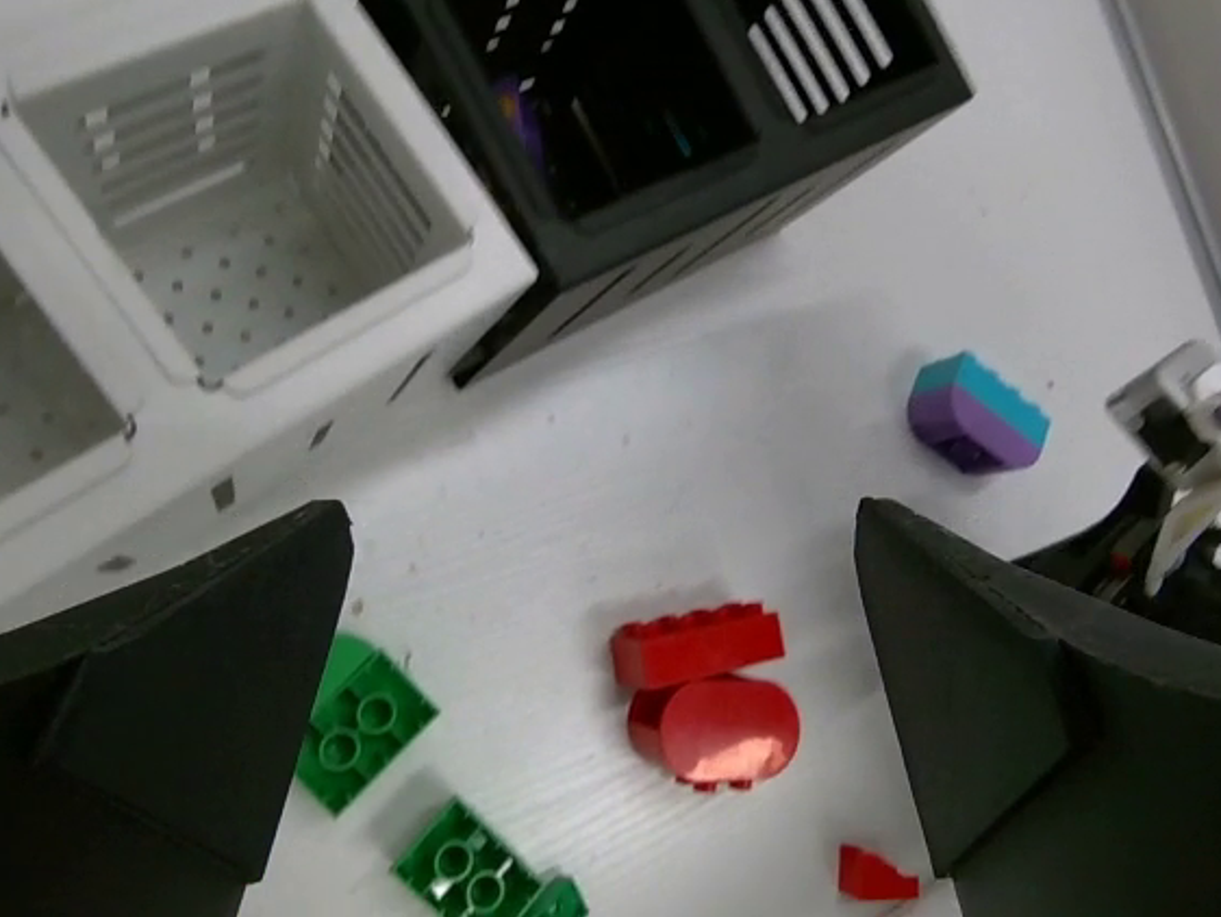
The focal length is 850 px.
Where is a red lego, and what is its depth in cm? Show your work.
Location: (674, 650)
Opposite edges: (613, 662), (781, 629)
Apparent size = √((781 - 613)² + (662 - 629)²) = 171 px
Physical size ≈ 7.0 cm
Distance = focal length × physical size / apparent size = 850 × 7.0 / 171 = 34.8 cm
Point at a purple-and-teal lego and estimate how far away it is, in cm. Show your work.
Location: (967, 413)
Opposite edges: (918, 376), (1029, 464)
Apparent size = √((1029 - 918)² + (464 - 376)²) = 142 px
Physical size ≈ 6.9 cm
Distance = focal length × physical size / apparent size = 850 × 6.9 / 142 = 41.3 cm
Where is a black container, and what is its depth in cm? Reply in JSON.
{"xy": [659, 70], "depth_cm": 28.8}
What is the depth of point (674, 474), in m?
0.378
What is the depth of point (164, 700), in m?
0.093
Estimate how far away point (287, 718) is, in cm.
12.4
